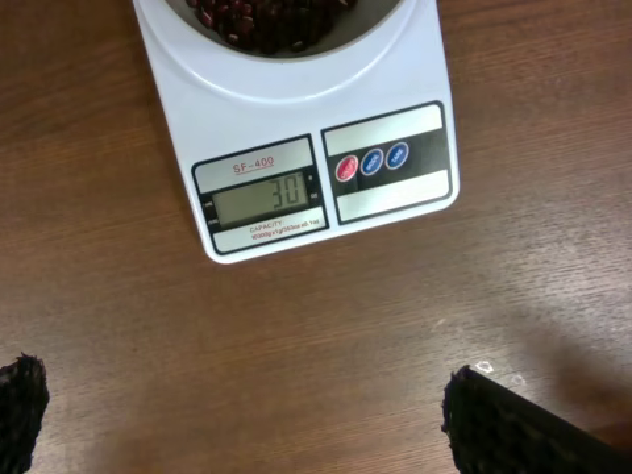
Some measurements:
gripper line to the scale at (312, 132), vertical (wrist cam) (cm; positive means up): +2.1
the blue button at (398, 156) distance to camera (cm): 23.9
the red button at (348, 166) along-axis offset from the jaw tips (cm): 16.2
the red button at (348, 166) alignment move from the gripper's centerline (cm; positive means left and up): (-5.3, +0.2)
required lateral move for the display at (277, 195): right
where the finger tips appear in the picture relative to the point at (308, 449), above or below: above
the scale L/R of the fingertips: right
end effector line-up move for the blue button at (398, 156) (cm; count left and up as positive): (-8.2, +0.8)
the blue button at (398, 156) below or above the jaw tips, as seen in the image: above
